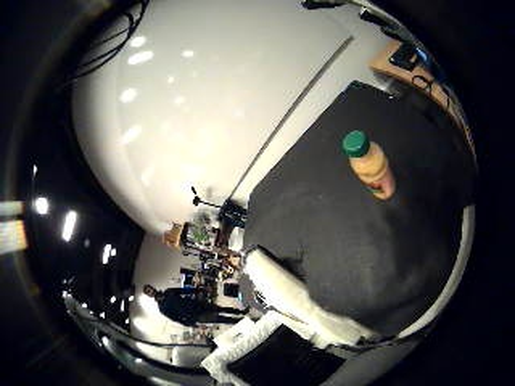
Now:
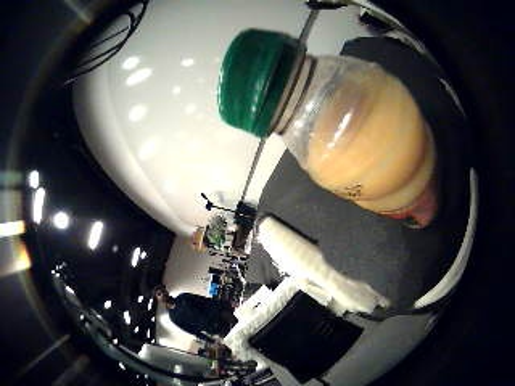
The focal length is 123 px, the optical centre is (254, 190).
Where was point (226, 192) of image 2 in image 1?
[215, 187]
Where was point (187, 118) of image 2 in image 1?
[198, 111]
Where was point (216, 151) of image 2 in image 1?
[218, 148]
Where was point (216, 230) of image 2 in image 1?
[198, 227]
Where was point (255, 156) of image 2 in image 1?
[253, 157]
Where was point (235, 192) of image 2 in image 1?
[225, 188]
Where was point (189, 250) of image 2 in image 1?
[162, 248]
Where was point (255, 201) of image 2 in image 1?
[242, 201]
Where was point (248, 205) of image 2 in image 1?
[235, 203]
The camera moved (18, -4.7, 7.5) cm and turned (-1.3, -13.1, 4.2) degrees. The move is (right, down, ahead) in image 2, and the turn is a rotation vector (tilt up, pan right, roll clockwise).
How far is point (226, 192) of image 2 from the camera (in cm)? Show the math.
In image 1: (215, 187)
Lens distortion: small
Corrected for the turn = (215, 187) rotated by (1.3, 13.1, -4.2) degrees = (244, 186)
Parallax in x = 244 − 226 = 18 px
Pixels from centre = 244 − 254 = -10 px
Depth = (focal length × move right − pixels from centre × move ahead) ÷ parallax = (123 × 18 − (-10) × 7.5) ÷ 18 = (2214 − (-75)) ÷ 18 = 2289 ÷ 18 = 127.2 cm
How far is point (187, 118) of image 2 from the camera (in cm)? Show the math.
In image 1: (198, 111)
Lens distortion: too large to triangulate
Depth by eye ≈ 63.0 cm
